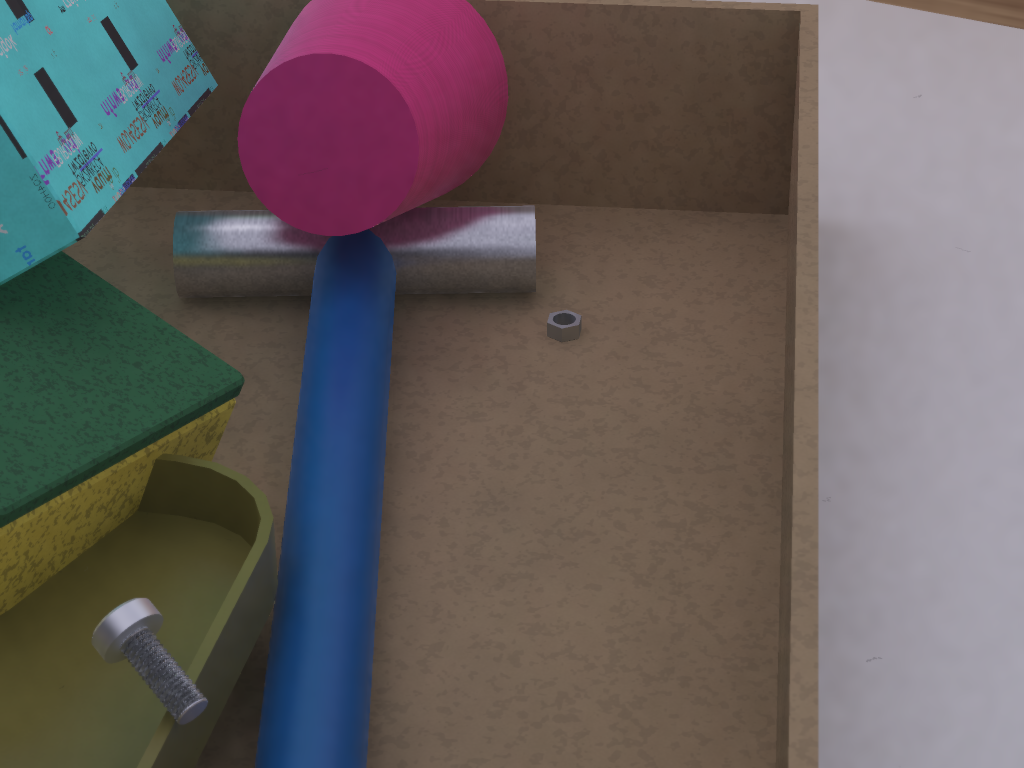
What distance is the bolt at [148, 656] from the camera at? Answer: 0.487 m
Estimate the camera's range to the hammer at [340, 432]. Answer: 0.609 m
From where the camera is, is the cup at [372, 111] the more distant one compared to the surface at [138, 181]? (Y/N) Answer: N
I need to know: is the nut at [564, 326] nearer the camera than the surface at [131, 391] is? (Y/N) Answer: N
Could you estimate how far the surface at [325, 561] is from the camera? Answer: 0.562 m
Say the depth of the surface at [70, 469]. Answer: 0.536 m
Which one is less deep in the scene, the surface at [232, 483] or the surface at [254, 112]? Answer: The surface at [232, 483]
